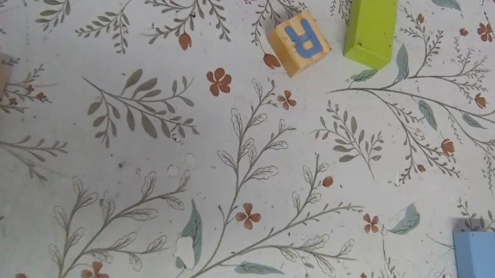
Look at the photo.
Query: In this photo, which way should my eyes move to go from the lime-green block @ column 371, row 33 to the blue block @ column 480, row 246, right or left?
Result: right
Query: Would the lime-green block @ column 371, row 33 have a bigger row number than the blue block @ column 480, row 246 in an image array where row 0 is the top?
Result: no
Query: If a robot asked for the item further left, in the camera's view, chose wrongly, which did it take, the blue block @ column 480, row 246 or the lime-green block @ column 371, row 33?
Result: the blue block
